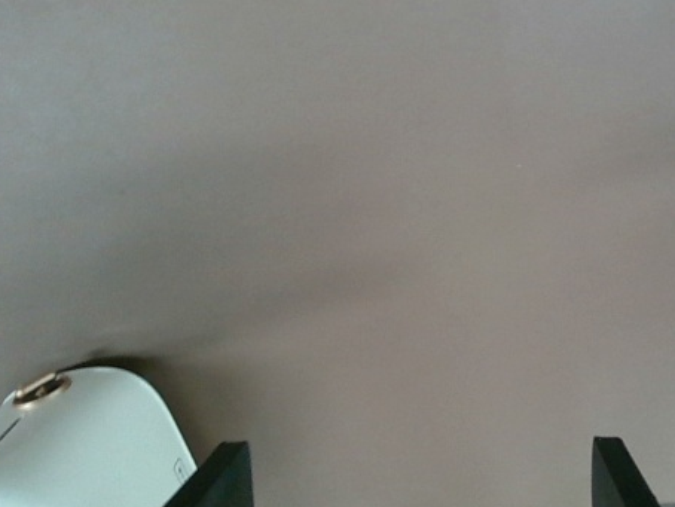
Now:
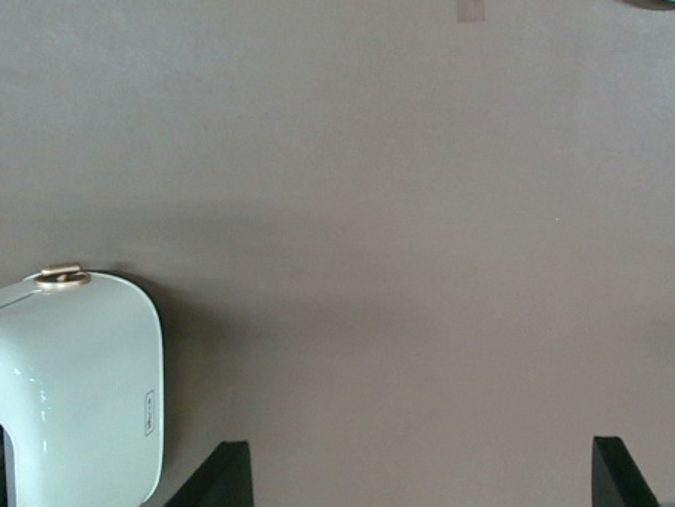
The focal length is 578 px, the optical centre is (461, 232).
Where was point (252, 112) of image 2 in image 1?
[163, 159]
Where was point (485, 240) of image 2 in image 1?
[452, 209]
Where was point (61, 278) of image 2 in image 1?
[40, 392]
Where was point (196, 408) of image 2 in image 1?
hidden
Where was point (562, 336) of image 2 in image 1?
[559, 277]
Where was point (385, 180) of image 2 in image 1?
[329, 183]
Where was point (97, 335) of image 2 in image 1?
[99, 439]
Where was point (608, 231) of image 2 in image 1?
[575, 160]
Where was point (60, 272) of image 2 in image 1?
[36, 387]
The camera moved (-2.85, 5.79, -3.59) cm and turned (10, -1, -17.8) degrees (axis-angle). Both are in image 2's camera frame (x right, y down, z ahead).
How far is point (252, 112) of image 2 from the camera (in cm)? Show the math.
Match in image 1: (163, 159)
Lens distortion: small
With the camera's turn undone = (163, 159) rotated by (-10, 1, 17.8) degrees = (201, 175)
Disparity in y = 175 − 112 = 63 px
Pixels from centre = 175 − 232 = -57 px
Depth = (focal length × move down − pixels from centre × move ahead) ÷ disparity = (578 × 5.79 − (-57) × (-3.59)) ÷ 63 = (3346.62 − 204.63) ÷ 63 = 3141.99 ÷ 63 = 49.9 cm
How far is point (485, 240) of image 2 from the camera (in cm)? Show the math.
Match in image 1: (452, 209)
Lens distortion: small
With the camera's turn undone = (452, 209) rotated by (-10, 1, 17.8) degrees = (454, 309)
Disparity in y = 309 − 240 = 69 px
Pixels from centre = 309 − 232 = 77 px
Depth = (focal length × move down − pixels from centre × move ahead) ÷ disparity = (578 × 5.79 − 77 × (-3.59)) ÷ 69 = (3346.62 − (-276.43)) ÷ 69 = 3623.05 ÷ 69 = 52.5 cm
